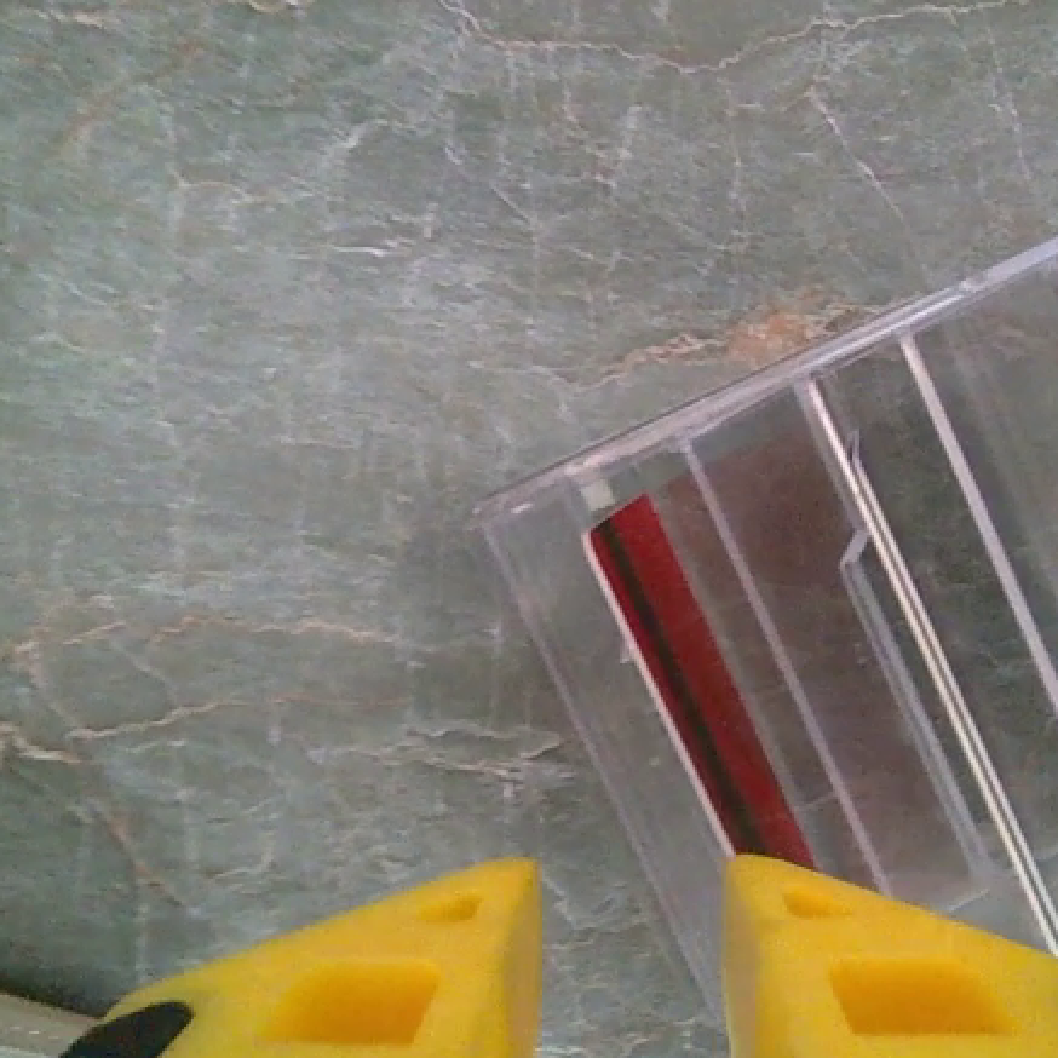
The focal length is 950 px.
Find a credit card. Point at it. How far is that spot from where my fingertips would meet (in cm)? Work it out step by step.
Where the fingertips would meet: at (633, 900), depth ≈ 9.3 cm
Credit card: at (679, 662), depth ≈ 17.1 cm
Forward = object depth - fingertip depth = 17.1 - 9.3 = 7.8 cm
Right of the fingertips ≈ 0.9 cm
Down from the fingertips ≈ -1.4 cm
Straight-line distance = sqrt(forward^2 + right^2 + down^2) = sqrt(7.8^2 + 0.9^2 + (-1.4)^2) = 8.0 cm
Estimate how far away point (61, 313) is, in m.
0.161
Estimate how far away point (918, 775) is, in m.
0.175
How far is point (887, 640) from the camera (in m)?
0.174
